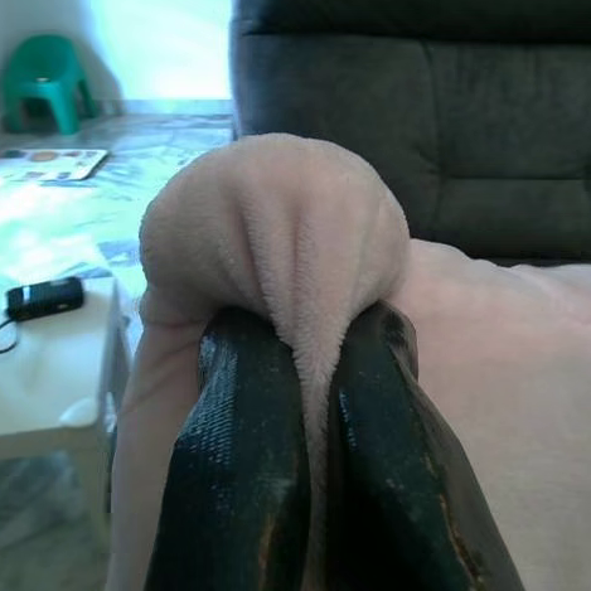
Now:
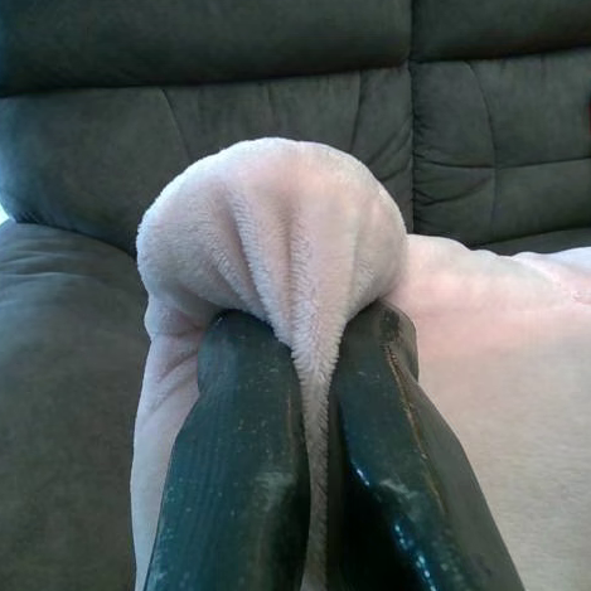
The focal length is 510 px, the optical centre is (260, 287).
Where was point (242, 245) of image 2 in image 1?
moved
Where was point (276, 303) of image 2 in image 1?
moved
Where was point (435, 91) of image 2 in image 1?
out of view
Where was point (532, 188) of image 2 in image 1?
out of view
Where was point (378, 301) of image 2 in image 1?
on the gripper
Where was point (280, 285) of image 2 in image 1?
moved
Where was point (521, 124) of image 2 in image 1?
out of view
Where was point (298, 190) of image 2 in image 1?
moved
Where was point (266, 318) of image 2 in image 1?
moved
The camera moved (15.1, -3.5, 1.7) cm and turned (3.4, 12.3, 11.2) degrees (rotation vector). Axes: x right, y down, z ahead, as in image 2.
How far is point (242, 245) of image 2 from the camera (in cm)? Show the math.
Match in image 1: it moved, so can't triangulate
Estimated depth ~ 7.7 cm
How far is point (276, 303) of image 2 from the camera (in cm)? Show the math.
Match in image 1: it moved, so can't triangulate
Estimated depth ~ 7.3 cm
